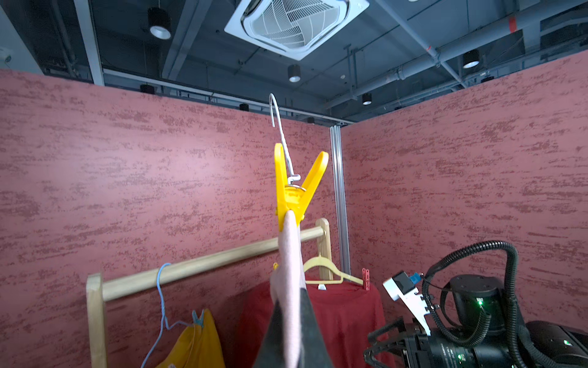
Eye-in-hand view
Distance of the mustard t-shirt at <194, 347> from camera < 0.3 metres?
Nope.
Distance of the spot at <110, 231> from camera < 1 metre?
Yep.
Distance of the spot at <76, 155> from camera < 0.73 metres?
Yep.
Distance of the spot at <71, 275> from camera < 0.3 metres?
Nope.
